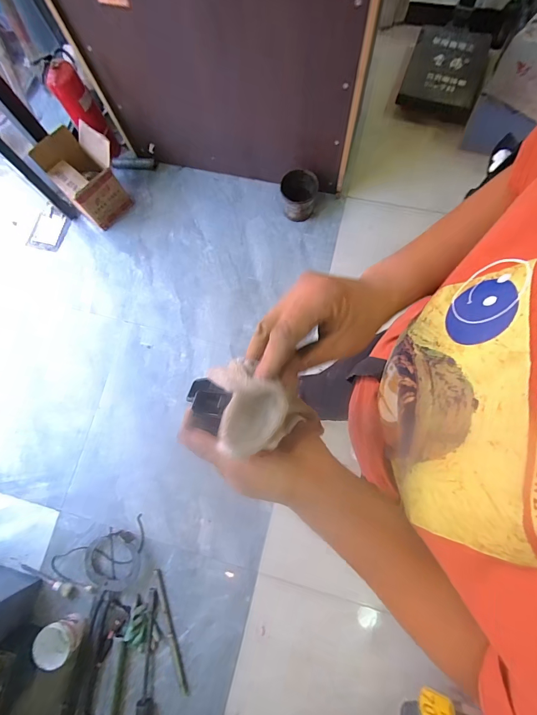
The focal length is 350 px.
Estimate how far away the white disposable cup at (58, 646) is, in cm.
118.7
